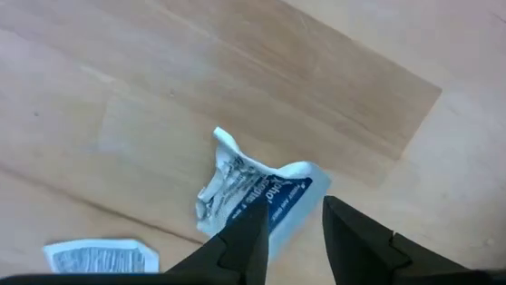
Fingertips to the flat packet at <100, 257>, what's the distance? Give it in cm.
8.4cm
